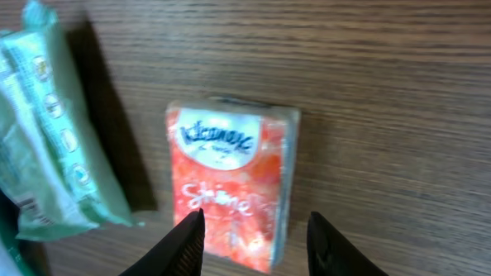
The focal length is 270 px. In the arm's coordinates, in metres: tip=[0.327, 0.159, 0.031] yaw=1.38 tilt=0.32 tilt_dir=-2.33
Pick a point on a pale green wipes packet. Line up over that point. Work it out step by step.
Pale green wipes packet: pixel (53, 172)
Going straight down, the gripper lands at: (266, 200)
Offset right in the picture ≈ -0.123 m
Offset up in the picture ≈ -0.005 m, ignoring height (the point only appears above the landing spot because of the viewpoint)
Picture right, in the arm's axes = (cos(yaw), sin(yaw)) = (cos(1.38), sin(1.38)) = (0.190, 0.982)
Picture up, in the arm's axes = (-sin(yaw), cos(yaw)) = (-0.982, 0.190)
Move = offset right · picture right + offset up · picture up = -0.123 · (0.190, 0.982) + (-0.005) · (-0.982, 0.190) = (-0.018, -0.122) m
Goal = tip + move = (0.327, 0.159) + (-0.018, -0.122) = (0.309, 0.037) m
Length of the move = √((-0.018)² + (-0.122)²) = 0.123 m
Lined up to begin with (within 0.02 m)? 0.123 ≥ 0.02, so no
